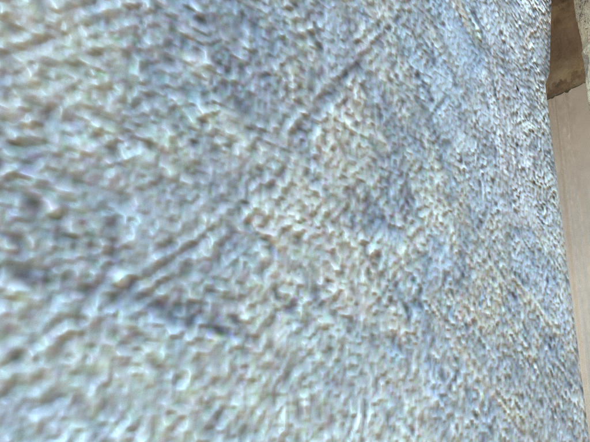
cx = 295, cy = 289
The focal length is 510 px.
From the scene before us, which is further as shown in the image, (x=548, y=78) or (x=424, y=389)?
(x=548, y=78)

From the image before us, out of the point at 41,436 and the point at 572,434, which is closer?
the point at 41,436

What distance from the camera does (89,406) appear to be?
0.70ft

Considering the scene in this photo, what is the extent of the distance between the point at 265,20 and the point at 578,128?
13.5 meters

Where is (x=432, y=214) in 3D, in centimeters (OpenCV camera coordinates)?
(11, -6, 40)

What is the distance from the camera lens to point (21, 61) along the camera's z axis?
0.22 meters

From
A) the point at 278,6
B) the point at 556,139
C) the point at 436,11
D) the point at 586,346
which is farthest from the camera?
the point at 556,139

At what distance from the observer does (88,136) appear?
0.23m

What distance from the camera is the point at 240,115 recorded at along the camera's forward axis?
0.29 meters

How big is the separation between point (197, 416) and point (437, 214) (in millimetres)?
259

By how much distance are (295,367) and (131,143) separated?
0.15 metres

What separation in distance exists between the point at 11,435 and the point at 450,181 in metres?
0.37

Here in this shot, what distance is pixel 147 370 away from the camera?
23 cm

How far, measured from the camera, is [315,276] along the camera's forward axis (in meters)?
0.31

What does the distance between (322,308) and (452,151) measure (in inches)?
8.7

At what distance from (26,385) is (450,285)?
31 centimetres

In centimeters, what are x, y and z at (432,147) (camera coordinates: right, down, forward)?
(11, -12, 42)

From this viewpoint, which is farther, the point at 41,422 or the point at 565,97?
the point at 565,97

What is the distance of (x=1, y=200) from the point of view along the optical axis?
0.21 m

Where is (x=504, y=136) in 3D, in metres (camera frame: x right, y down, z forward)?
(0.21, -0.15, 0.51)

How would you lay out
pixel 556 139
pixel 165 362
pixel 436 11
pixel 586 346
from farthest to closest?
pixel 556 139, pixel 586 346, pixel 436 11, pixel 165 362

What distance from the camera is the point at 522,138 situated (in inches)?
21.1

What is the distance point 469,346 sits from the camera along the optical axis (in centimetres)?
40
